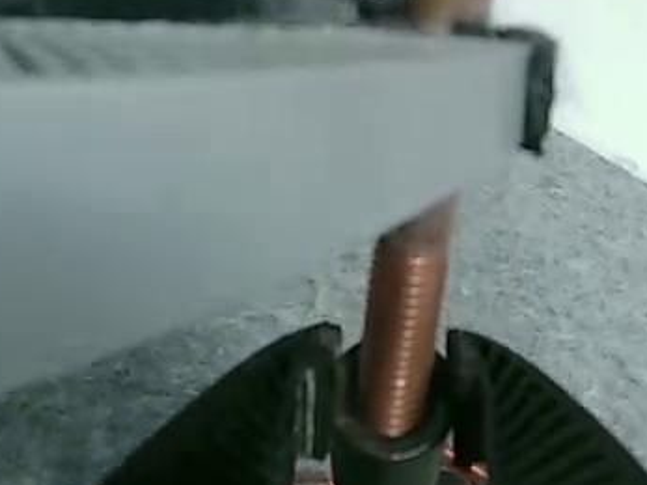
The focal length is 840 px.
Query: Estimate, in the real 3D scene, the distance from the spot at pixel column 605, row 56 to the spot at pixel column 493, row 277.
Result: 17.7 cm.
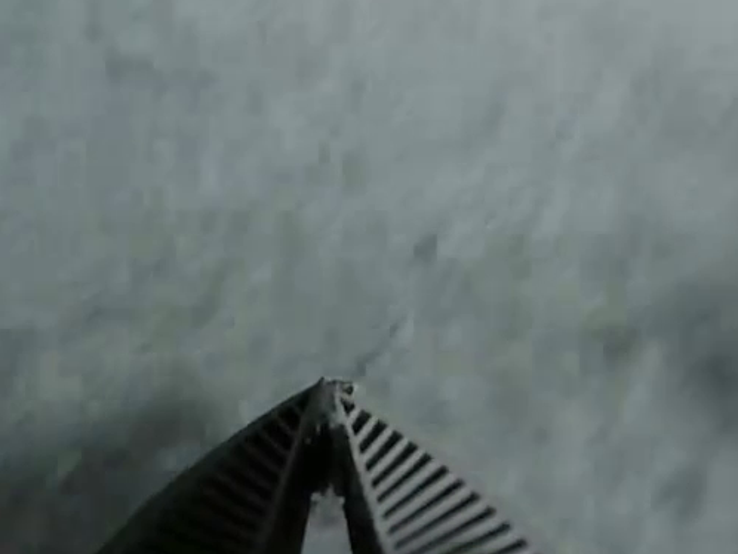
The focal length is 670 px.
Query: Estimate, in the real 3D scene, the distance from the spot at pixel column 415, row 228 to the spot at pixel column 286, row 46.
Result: 10.7 cm.
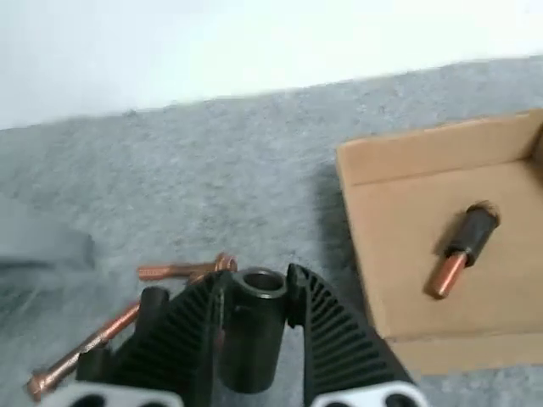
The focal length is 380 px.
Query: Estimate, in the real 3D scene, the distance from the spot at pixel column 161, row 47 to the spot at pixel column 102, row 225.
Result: 21.3 cm.
